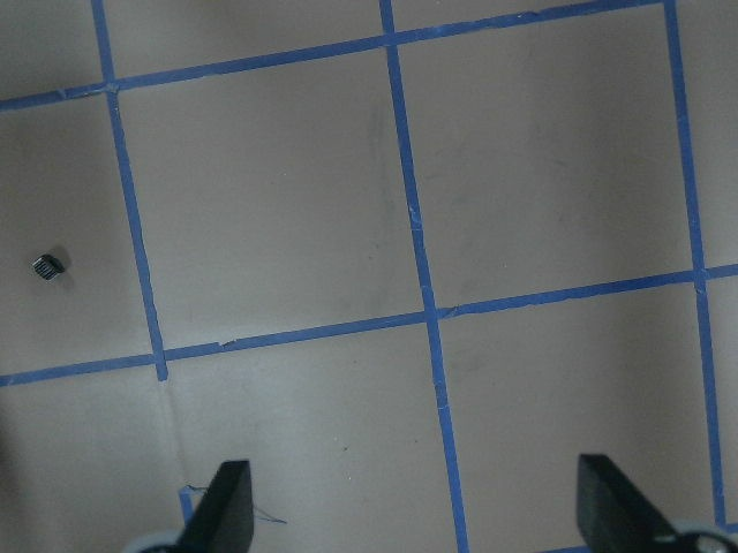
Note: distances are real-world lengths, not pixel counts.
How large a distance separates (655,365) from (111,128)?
0.521 m

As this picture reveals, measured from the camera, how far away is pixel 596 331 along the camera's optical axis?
477 millimetres

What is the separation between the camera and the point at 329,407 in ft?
1.594

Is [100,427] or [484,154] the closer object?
[484,154]

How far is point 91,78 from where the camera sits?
17.77 inches

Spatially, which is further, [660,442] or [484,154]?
[660,442]

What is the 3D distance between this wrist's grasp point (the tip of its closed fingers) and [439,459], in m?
0.352

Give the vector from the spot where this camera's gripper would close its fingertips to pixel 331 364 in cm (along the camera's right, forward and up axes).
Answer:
(-4.7, 32.1, -2.0)

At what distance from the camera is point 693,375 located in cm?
48.1

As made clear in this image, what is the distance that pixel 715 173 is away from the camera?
460 millimetres

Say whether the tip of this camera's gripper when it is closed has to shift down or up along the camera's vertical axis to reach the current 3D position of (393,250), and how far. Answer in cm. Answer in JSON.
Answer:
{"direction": "up", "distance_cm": 8.2}

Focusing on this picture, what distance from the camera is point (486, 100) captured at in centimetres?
45.3

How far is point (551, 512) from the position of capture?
49.7cm

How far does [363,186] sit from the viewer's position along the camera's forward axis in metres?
0.462

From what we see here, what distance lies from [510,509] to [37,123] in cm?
54.2

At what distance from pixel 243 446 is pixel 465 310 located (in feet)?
0.776

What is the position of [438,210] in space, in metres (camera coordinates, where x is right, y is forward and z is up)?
(0.059, 0.465, 0.059)

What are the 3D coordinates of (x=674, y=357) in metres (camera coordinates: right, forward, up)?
(0.272, 0.479, -0.071)

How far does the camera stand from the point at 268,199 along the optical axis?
464 mm

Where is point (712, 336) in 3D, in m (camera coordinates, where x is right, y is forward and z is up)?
(0.305, 0.477, -0.052)

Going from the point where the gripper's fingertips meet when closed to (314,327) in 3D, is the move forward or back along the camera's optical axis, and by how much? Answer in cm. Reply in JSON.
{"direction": "forward", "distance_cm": 31.7}

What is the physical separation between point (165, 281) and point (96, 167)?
114mm

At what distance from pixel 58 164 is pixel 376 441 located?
0.371 meters

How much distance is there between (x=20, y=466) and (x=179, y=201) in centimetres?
29.0
